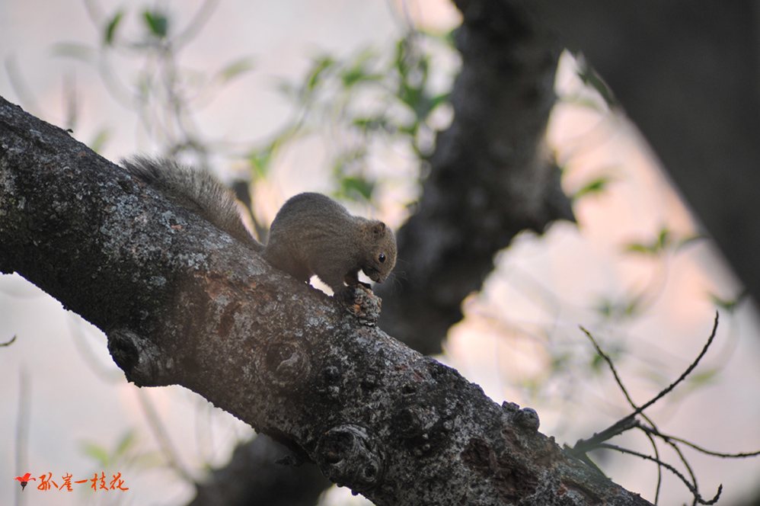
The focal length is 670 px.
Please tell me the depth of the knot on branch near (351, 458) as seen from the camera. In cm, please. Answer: That's 55.9 cm.
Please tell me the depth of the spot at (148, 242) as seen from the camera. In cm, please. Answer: That's 61.8 cm.
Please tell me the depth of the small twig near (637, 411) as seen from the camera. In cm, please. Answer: That's 60.4 cm.
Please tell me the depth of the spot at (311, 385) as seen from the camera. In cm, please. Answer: That's 60.5 cm.
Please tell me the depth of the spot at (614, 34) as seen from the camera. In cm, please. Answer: That's 30.7 cm.
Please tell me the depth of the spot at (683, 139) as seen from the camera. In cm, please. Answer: That's 30.5 cm.
